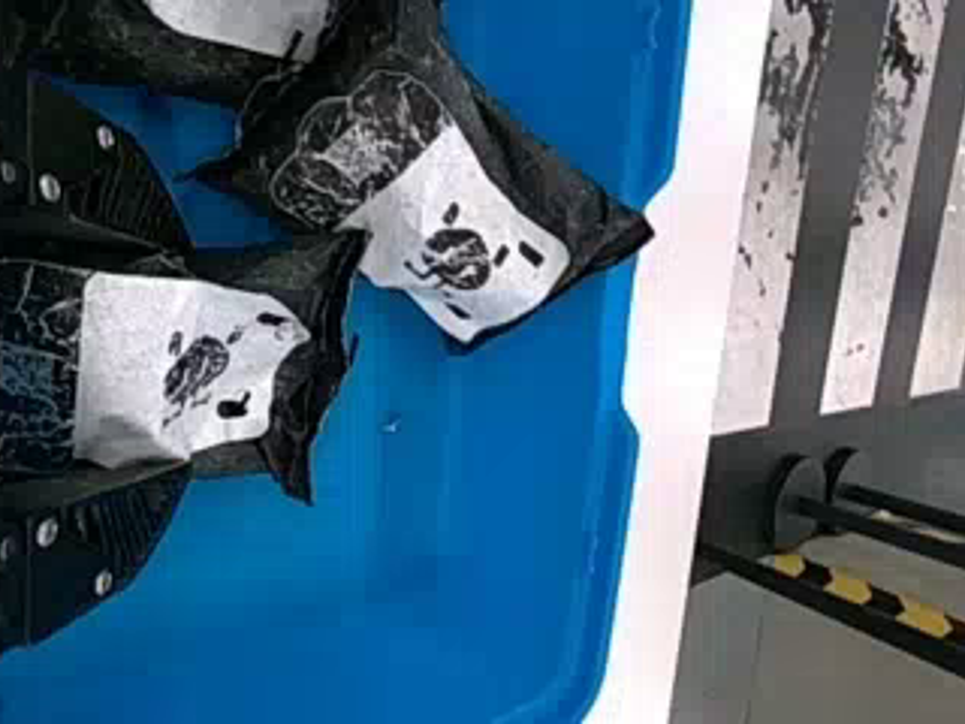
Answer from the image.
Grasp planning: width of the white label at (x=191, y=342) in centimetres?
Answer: 5.4 cm
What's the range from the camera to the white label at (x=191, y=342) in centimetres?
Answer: 17.6 cm
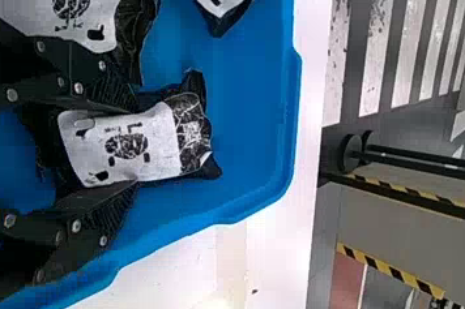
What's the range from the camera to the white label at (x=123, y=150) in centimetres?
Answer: 17.6 cm
